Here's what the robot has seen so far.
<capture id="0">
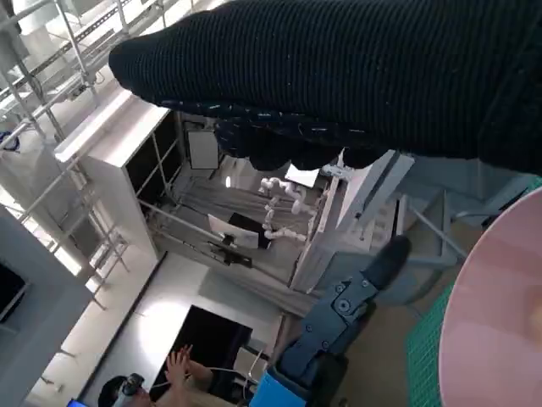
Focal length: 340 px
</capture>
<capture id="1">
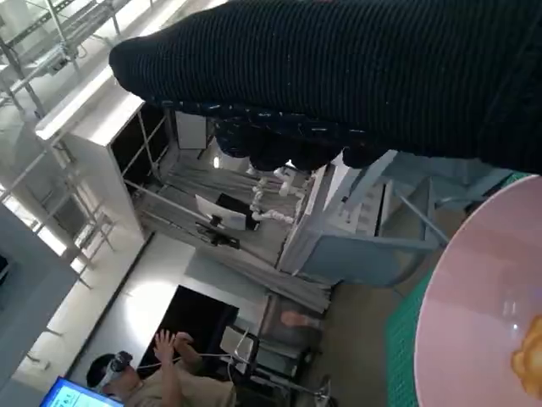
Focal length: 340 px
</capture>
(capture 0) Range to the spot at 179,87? Its depth is about 7.8 centimeters.
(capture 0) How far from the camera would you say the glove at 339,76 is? The depth is 6.5 centimeters.
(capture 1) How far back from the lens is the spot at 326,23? 6.8 centimeters or so.
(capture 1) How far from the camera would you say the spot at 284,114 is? It's roughly 7.6 centimeters from the lens.
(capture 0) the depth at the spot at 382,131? About 6.6 centimeters from the camera.
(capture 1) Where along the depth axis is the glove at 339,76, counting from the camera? The glove at 339,76 sits about 6.8 centimeters away.
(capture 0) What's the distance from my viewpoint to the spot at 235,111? The spot at 235,111 sits about 7.8 centimeters away.
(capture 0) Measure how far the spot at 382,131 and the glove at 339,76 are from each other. Just about 1.3 centimeters.
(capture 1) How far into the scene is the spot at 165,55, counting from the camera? I'd estimate 8.1 centimeters.
